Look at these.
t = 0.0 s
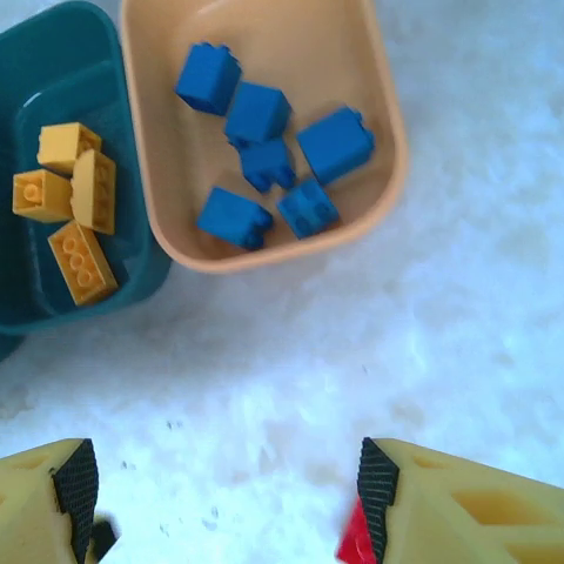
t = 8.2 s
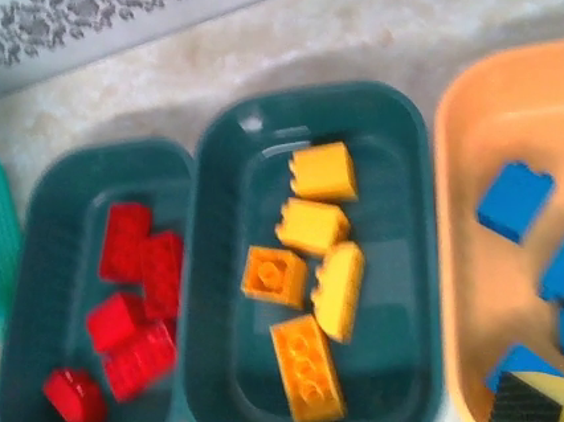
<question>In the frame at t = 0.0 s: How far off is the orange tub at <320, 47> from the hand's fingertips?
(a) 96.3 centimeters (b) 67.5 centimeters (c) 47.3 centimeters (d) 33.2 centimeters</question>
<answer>(d) 33.2 centimeters</answer>
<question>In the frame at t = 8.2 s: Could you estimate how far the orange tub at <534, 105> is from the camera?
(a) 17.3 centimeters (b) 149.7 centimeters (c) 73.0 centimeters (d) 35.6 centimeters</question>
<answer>(d) 35.6 centimeters</answer>
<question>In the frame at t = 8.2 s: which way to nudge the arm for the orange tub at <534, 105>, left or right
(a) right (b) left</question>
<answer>(a) right</answer>
